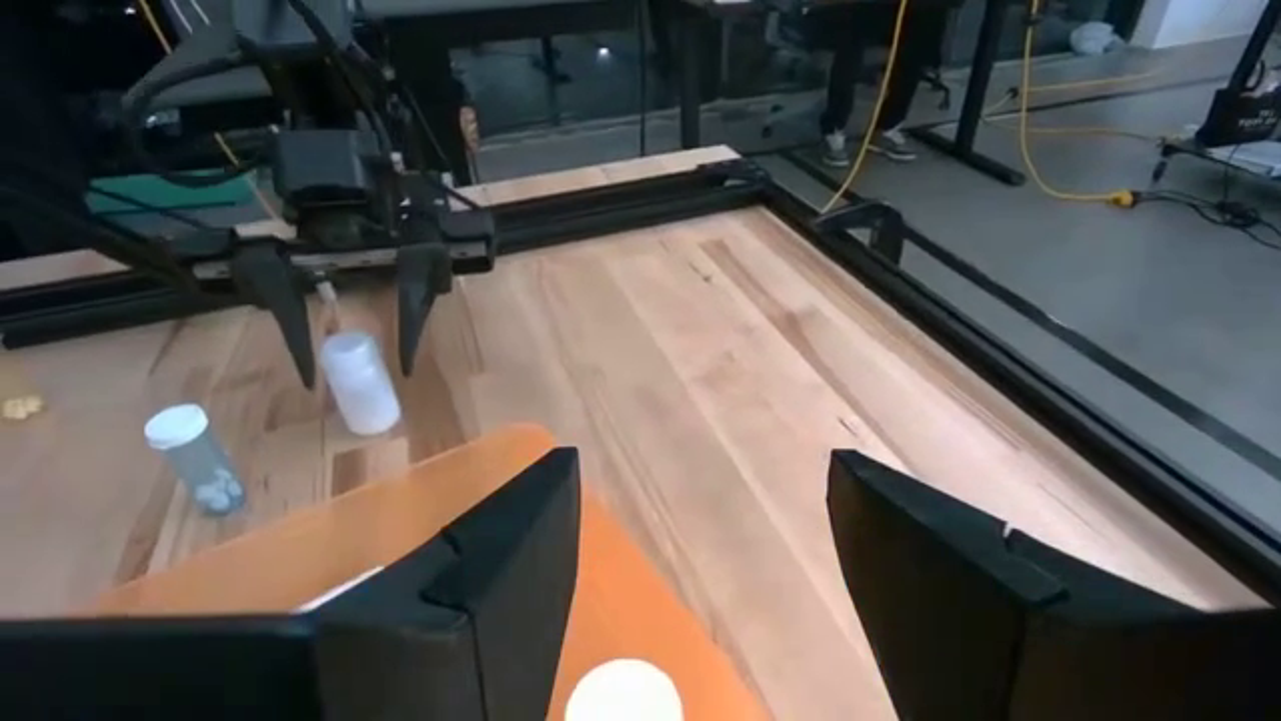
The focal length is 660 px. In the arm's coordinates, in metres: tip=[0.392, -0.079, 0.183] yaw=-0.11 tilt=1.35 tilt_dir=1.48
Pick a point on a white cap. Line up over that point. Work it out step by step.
White cap: at (175, 427)
Spot straight below the gripper: below the image
Gap right in the image: about -0.262 m
Gap up in the image: about 0.175 m
Image right, in the arm's axes = (cos(yaw), sin(yaw)) = (cos(-0.11), sin(-0.11)) = (0.994, -0.110)
Image up, in the arm's axes = (-sin(yaw), cos(yaw)) = (0.110, 0.994)
Move = gap right * image right + gap up * image up = -0.262 * (0.994, -0.110) + 0.175 * (0.110, 0.994) = (-0.241, 0.203) m
New position = tip + move = (0.392, -0.079) + (-0.241, 0.203) = (0.151, 0.124) m
Length of the move = sqrt((-0.241)^2 + 0.203^2) = 0.315 m
Lined up already (within 0.02 m)? 0.315 >= 0.02, so no
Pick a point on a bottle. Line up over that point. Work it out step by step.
Bottle: at (353, 363)
Spot straight below the gripper: below the image
Gap right in the image: about -0.193 m
Gap up in the image: about 0.233 m
Image right, in the arm's axes = (cos(yaw), sin(yaw)) = (cos(-0.11), sin(-0.11)) = (0.994, -0.110)
Image up, in the arm's axes = (-sin(yaw), cos(yaw)) = (0.110, 0.994)
Move = gap right * image right + gap up * image up = -0.193 * (0.994, -0.110) + 0.233 * (0.110, 0.994) = (-0.166, 0.253) m
New position = tip + move = (0.392, -0.079) + (-0.166, 0.253) = (0.226, 0.174) m
Length of the move = sqrt((-0.166)^2 + 0.253^2) = 0.303 m
Lined up already (within 0.02 m)? 0.303 >= 0.02, so no
